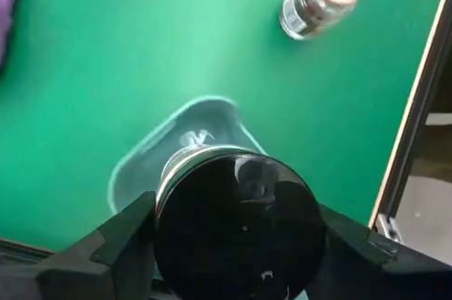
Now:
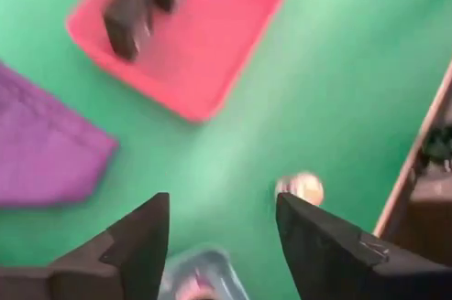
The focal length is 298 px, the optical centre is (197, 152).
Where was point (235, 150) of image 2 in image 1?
out of view
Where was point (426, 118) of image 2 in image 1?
out of view
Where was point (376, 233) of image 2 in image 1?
[424, 48]
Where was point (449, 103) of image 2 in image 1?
out of view
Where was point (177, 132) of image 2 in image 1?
out of view
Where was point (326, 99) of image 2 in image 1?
out of view
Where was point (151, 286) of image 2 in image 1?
on the gripper
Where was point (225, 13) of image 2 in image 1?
out of view
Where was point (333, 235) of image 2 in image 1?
on the gripper
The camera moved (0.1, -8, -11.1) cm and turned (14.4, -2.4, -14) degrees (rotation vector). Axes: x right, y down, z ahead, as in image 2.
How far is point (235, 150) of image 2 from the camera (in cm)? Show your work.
Same point in image 1: out of view, so can't triangulate
Estimated depth ~ 38.3 cm
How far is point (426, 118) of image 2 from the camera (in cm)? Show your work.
Same point in image 1: out of view, so can't triangulate
Estimated depth ~ 43.2 cm
